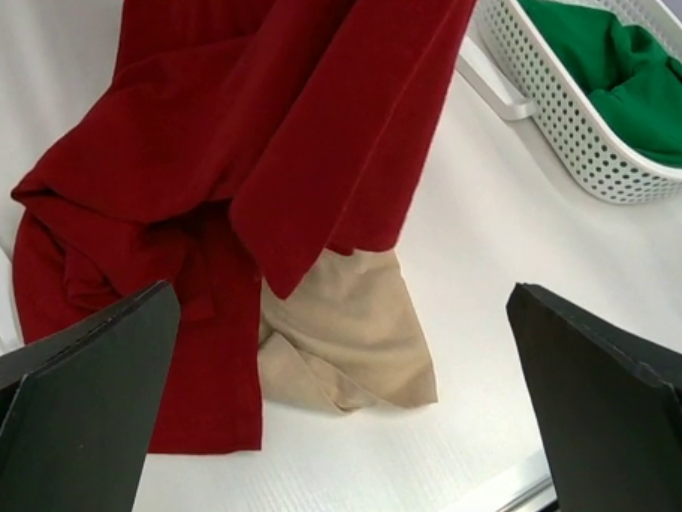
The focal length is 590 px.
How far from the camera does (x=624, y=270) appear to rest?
566 millimetres

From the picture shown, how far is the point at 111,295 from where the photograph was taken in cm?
38.8

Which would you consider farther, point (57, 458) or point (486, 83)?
point (486, 83)

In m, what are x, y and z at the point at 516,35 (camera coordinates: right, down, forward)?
(0.190, -0.238, 0.612)

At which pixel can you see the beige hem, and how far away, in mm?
(352, 340), 440 mm

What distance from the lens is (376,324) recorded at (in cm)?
45.5

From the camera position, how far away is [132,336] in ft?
0.396

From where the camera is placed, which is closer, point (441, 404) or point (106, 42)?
point (441, 404)

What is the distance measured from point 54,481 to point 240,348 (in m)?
0.310

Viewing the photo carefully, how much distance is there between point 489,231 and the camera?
545 millimetres

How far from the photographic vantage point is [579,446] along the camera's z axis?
0.359 feet

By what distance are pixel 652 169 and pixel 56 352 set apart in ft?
1.795

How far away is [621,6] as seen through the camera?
73.0 cm

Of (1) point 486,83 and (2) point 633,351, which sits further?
(1) point 486,83

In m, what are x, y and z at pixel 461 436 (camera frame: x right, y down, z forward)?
(0.089, 0.133, 0.436)

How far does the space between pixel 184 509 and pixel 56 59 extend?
0.396m

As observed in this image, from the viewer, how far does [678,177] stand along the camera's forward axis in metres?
0.527

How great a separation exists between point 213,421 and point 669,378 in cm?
32.8
